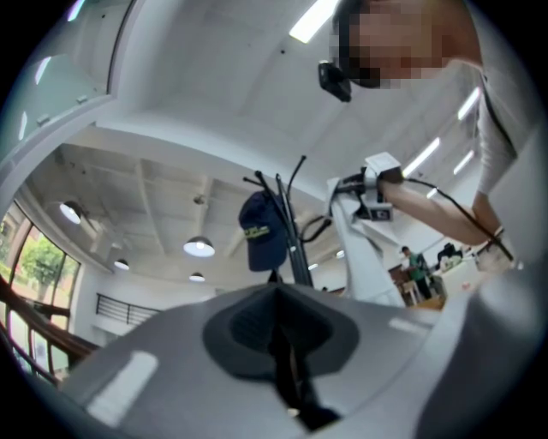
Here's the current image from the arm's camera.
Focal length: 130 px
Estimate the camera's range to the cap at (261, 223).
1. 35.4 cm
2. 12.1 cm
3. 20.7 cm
1
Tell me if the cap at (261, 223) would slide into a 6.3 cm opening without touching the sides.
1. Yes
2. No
2
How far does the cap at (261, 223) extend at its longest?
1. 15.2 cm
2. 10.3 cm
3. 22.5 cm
3
